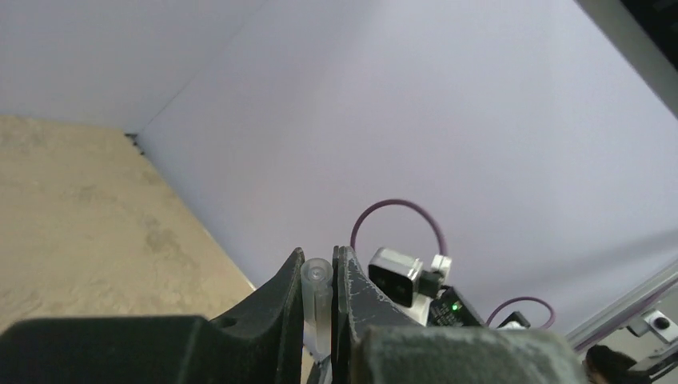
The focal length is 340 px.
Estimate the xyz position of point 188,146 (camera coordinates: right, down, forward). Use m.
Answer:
(-0.386, -0.121, 0.846)

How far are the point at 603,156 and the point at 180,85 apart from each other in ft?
3.163

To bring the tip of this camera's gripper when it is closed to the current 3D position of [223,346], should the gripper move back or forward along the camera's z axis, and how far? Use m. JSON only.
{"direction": "back", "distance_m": 0.106}

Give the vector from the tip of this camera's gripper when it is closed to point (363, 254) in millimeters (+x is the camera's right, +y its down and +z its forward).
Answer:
(52, 116, 661)

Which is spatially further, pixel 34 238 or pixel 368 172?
pixel 368 172

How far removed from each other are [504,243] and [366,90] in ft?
1.516

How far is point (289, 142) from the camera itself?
809 millimetres

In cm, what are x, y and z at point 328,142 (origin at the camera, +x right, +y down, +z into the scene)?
(-3.8, -12.3, 79.7)

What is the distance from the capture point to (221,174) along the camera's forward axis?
2.755 ft

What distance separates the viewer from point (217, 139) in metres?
0.834

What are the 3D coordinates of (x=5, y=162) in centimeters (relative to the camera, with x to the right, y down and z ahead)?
(-49.1, -4.7, 49.4)

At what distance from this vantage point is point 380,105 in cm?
77.4

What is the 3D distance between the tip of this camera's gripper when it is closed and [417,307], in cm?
17.4

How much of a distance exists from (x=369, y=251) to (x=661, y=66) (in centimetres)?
213.2

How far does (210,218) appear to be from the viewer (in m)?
0.853

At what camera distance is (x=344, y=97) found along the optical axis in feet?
2.568

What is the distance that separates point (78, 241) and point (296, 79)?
0.526 metres

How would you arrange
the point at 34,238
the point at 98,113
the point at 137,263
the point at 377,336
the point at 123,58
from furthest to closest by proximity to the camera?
the point at 98,113 > the point at 123,58 > the point at 137,263 > the point at 34,238 > the point at 377,336

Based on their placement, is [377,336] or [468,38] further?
[468,38]

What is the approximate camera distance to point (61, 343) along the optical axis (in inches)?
1.28

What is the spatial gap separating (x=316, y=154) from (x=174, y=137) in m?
0.362

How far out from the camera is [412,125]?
768mm

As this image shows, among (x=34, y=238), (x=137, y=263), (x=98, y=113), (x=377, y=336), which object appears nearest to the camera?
(x=377, y=336)

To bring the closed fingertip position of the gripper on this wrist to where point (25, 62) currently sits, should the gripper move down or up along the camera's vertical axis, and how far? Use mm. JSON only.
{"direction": "up", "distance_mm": 222}

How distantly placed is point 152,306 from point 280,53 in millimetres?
588

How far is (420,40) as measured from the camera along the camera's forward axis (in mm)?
750
